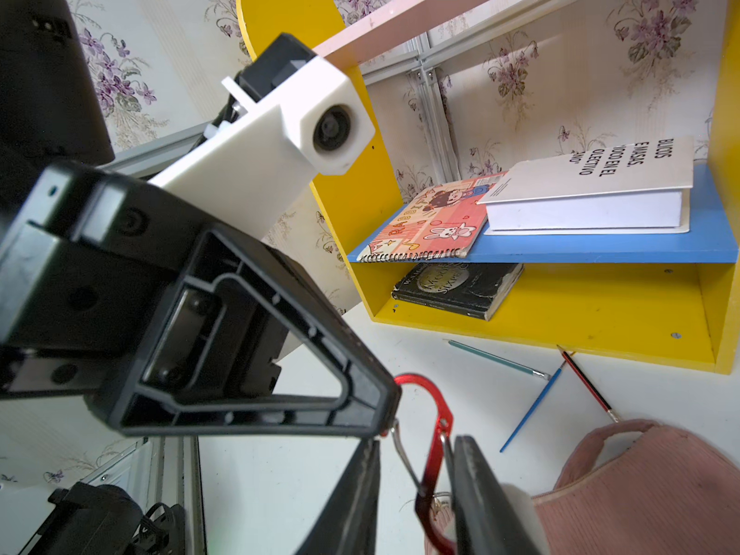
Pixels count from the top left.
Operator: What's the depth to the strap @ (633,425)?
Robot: 0.298 m
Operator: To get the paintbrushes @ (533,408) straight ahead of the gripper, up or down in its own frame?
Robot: down
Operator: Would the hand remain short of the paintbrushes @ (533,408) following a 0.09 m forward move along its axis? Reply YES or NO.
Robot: YES
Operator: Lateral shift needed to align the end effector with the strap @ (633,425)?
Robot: 0.212 m to the right
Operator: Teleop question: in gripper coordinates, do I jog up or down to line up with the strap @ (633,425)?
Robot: down
